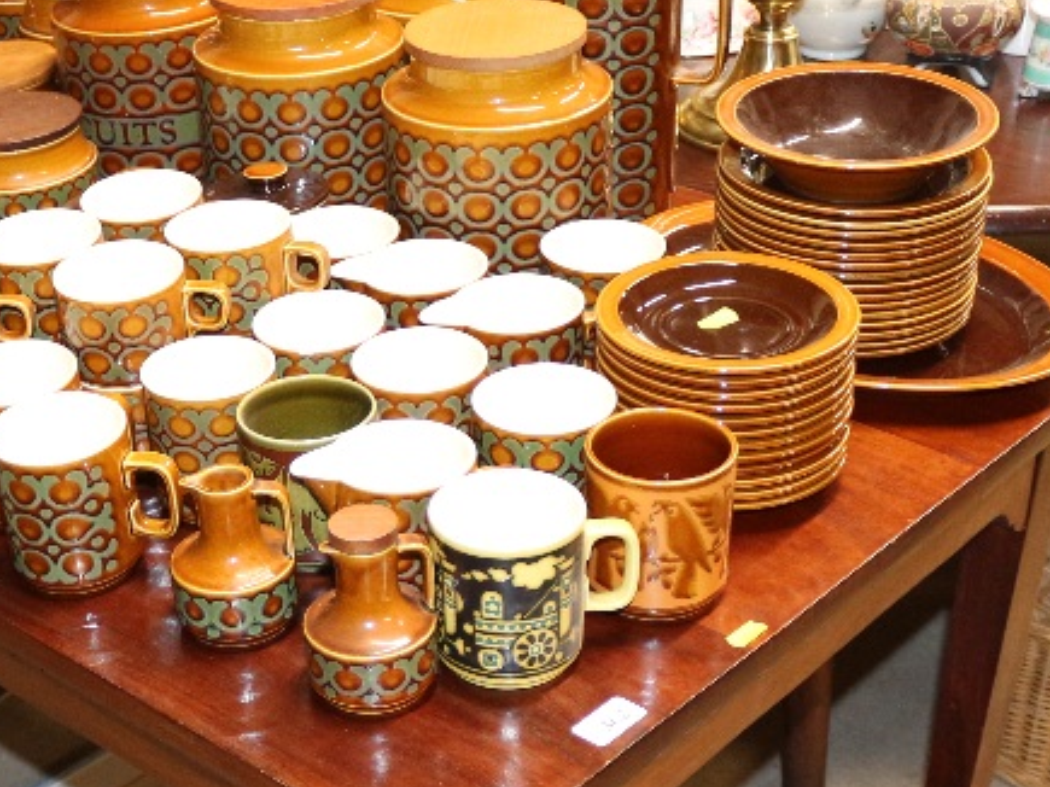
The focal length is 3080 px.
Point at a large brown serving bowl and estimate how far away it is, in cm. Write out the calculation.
Pixel: (855, 129)
Edge pixels: (718, 119), (998, 129)
Size in the image = sqrt((998 - 718)^2 + (129 - 119)^2) = 280 px
True size: about 15.8 cm
Depth = focal length * true size / size in the image = 3080 * 15.8 / 280 = 173.8 cm
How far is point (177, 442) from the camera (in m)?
1.662
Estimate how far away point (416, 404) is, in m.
1.625
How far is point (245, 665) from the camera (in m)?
1.593
